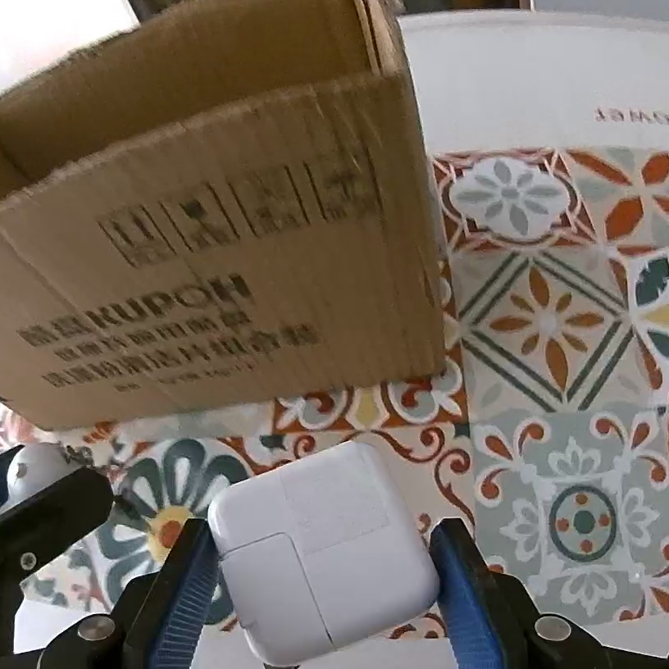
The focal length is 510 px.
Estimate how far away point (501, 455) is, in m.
0.204
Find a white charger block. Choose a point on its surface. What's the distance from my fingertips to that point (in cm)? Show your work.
Where the fingertips would meet: at (327, 542), depth ≈ 12.9 cm
White charger block: at (326, 562), depth ≈ 9.7 cm
Forward = object depth - fingertip depth = 9.7 - 12.9 = -3.2 cm
Right of the fingertips ≈ 0.0 cm
Down from the fingertips ≈ -0.5 cm
Total distance = √(forward² + right² + down²) = √((-3.2)² + 0.0² + (-0.5)²) = 3.2 cm
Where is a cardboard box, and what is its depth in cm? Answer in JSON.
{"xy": [190, 214], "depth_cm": 13.3}
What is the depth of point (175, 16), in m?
0.185
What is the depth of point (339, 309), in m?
0.178
